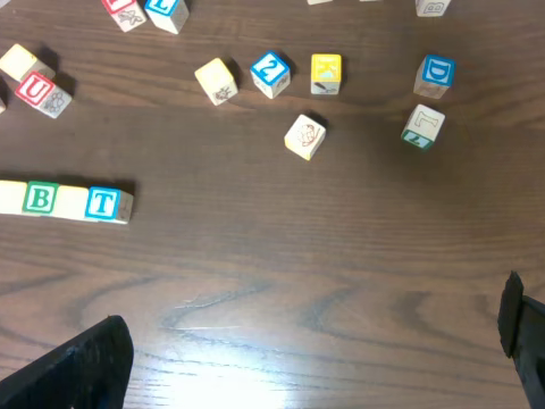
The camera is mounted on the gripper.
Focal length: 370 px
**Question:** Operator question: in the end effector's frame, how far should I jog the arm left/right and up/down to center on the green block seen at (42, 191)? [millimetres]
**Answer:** left: 256mm, then down: 64mm

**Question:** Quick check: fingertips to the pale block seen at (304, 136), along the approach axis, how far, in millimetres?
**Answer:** 286mm

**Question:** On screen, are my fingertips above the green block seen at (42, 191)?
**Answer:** nope

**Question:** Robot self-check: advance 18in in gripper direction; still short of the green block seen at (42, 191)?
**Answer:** nope

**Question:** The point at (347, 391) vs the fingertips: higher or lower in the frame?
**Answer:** lower

